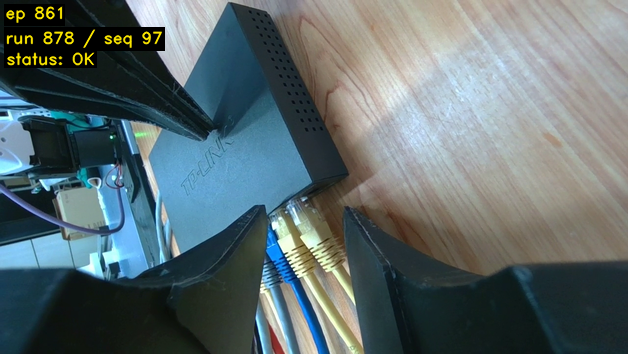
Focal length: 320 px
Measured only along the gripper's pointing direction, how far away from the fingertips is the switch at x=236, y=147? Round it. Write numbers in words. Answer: four centimetres
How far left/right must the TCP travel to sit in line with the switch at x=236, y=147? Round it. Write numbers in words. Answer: left by four centimetres
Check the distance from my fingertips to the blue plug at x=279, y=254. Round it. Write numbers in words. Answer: three centimetres
